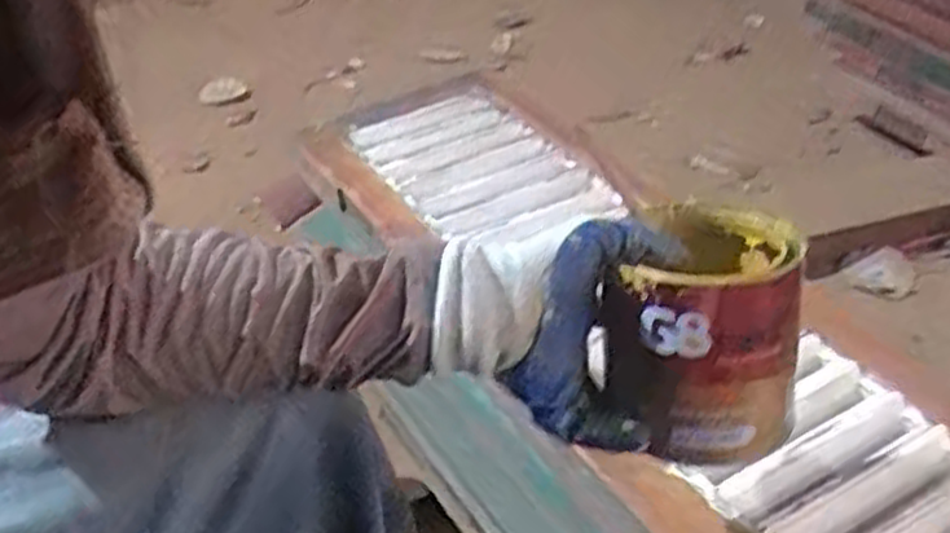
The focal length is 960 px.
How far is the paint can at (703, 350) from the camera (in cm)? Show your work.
Opposite edges: (703, 205), (703, 466)
True size ≈ 15.2 cm
Apparent size = 466 − 205 = 261 px
Distance = focal length × true size / apparent size = 960 × 15.2 / 261 = 55.9 cm
